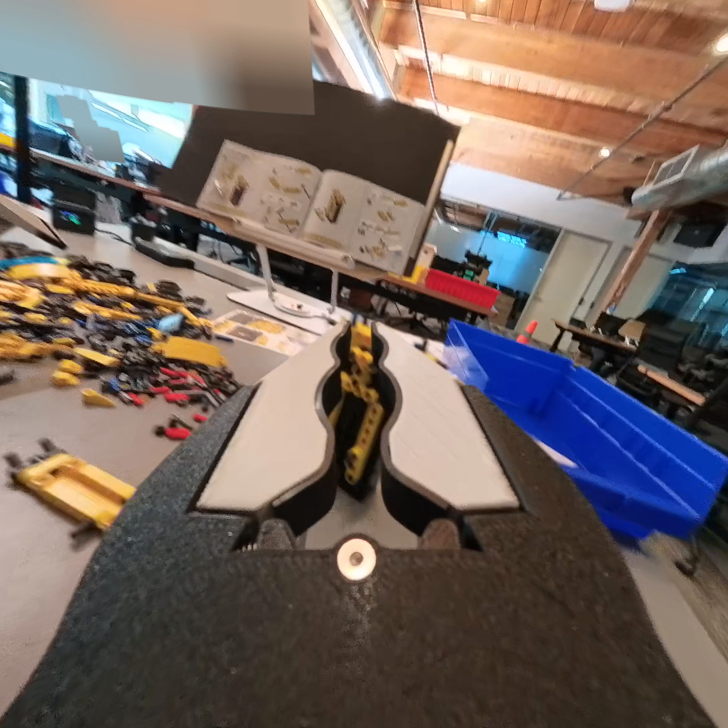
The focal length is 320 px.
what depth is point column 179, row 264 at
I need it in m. 0.708 m.
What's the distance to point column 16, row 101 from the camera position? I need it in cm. 121.6 cm.
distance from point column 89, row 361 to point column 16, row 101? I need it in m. 1.748 m.
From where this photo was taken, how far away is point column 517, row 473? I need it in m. 0.071 m.
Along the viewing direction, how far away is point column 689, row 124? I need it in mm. 3891 mm.
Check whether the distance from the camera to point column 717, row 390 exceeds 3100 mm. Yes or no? No.
